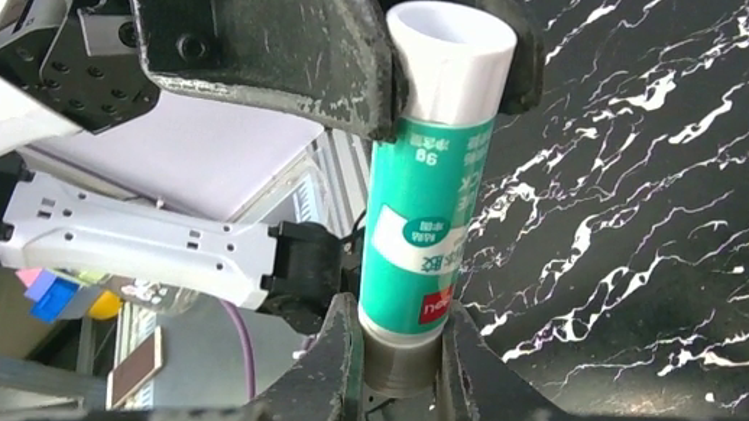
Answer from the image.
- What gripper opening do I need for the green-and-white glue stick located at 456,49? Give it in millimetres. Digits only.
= 18
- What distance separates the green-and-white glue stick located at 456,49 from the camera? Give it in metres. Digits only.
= 0.076
